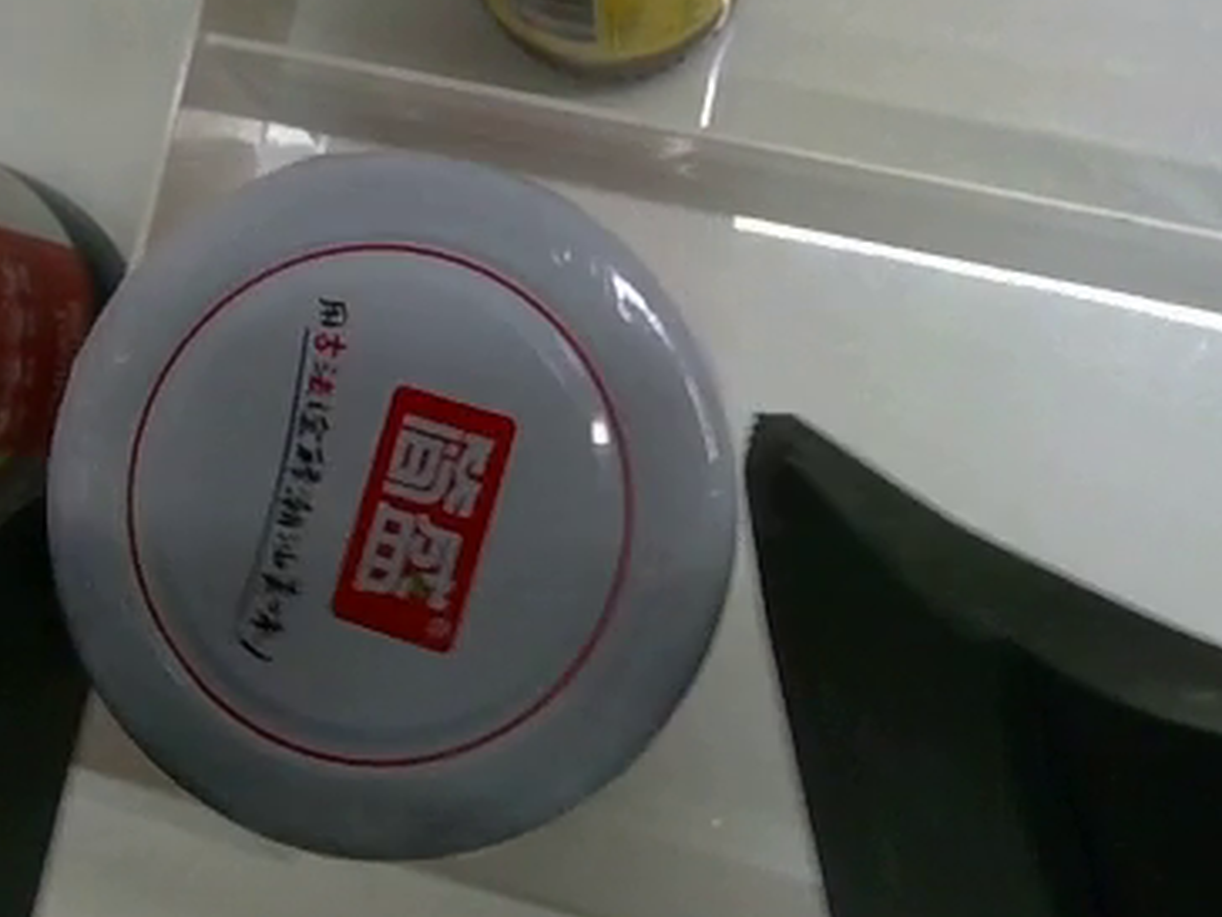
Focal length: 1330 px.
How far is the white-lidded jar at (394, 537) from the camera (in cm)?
11.2
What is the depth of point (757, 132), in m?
0.21
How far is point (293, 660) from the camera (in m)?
0.11
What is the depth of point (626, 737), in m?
0.11
